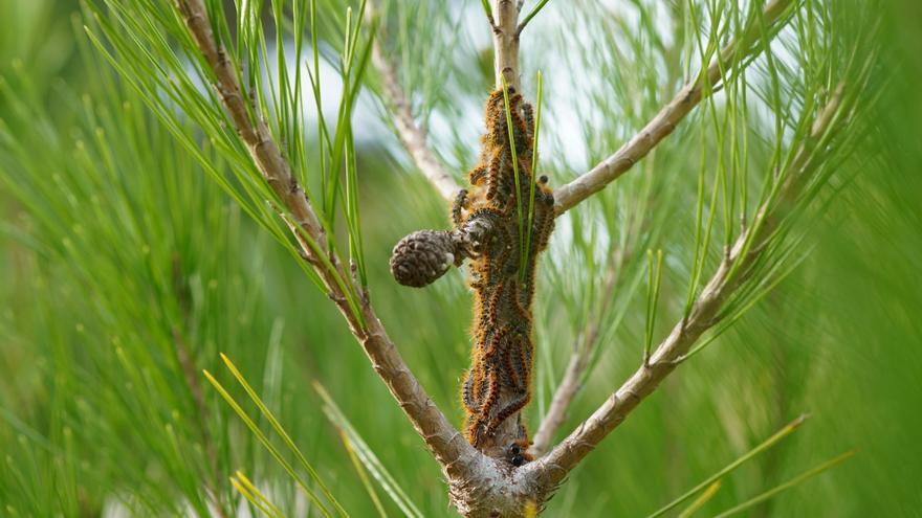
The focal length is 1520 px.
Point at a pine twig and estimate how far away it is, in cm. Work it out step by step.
Location: (695, 320)
Edge pixels: (553, 483), (842, 88)
Size in pixels = √((842 - 553)² + (483 - 88)²) = 489 px
Physical size ≈ 16.5 cm
Distance = focal length · physical size / size in pixels = 1520 · 16.5 / 489 = 51.3 cm
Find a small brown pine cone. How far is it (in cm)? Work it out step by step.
Location: (422, 257)
Edge pixels: (393, 274), (454, 240)
Size in pixels = √((454 - 393)² + (274 - 240)²) = 70 px
Physical size ≈ 2.2 cm
Distance = focal length · physical size / size in pixels = 1520 · 2.2 / 70 = 47.8 cm
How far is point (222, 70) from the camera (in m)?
0.496
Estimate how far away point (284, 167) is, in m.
0.496
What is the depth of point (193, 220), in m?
0.696
